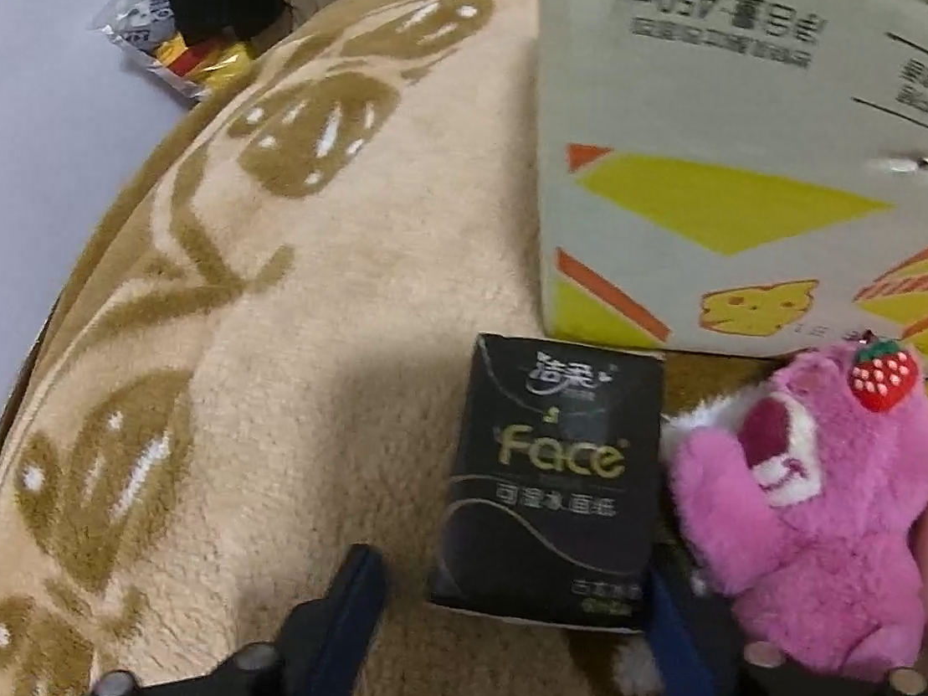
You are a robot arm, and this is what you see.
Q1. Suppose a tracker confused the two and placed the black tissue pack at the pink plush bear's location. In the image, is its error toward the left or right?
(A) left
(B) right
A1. B

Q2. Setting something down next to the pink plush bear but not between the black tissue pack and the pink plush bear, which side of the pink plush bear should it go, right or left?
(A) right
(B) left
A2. A

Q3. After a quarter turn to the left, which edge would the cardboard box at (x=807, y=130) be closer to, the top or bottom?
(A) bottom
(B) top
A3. B

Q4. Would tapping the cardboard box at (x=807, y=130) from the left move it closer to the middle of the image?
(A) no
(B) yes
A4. A

